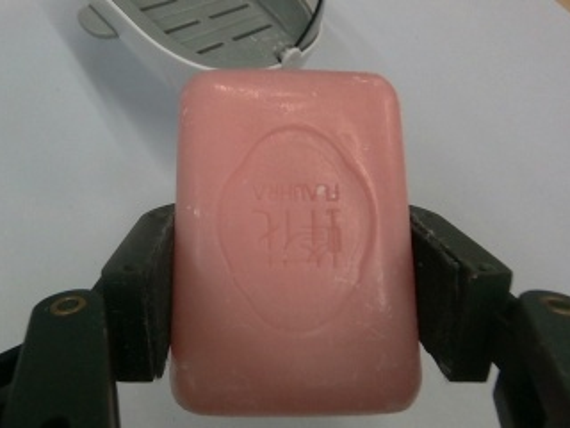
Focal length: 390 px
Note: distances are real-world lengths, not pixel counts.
spatial distance the spot at (x=52, y=38) to the spot at (x=471, y=300): 232 millimetres
spatial distance the spot at (x=148, y=102) to the spot at (x=24, y=59): 72 millimetres
spatial distance the spot at (x=504, y=234) to the spot at (x=538, y=90): 91 millimetres
